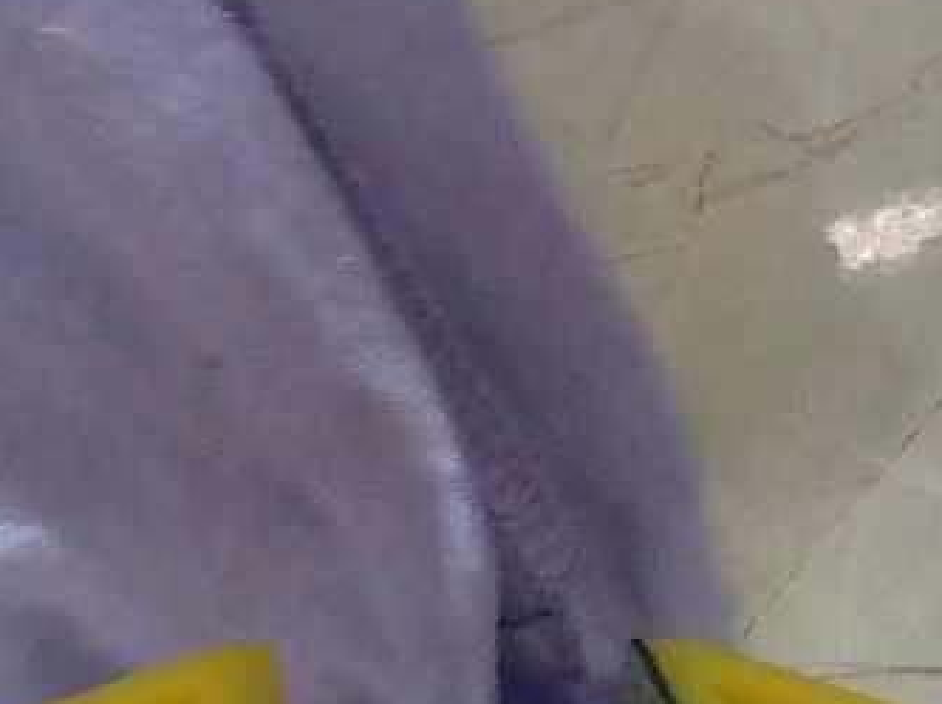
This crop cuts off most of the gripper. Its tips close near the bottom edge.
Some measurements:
Q1. How far left or right, up or down, and forward or back must the fingertips move to reach the purple cloth at (74, 289)?
a: 3.5 cm left; 2.6 cm up; 2.4 cm forward
b: 3.5 cm left; 2.6 cm down; 2.4 cm forward
c: 3.5 cm right; 2.6 cm down; 2.4 cm forward
d: 3.5 cm right; 2.6 cm up; 2.4 cm forward
A1. a

